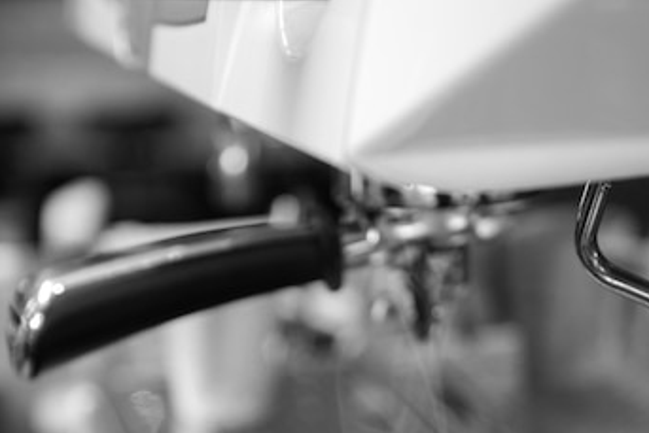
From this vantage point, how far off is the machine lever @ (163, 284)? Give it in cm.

63.6

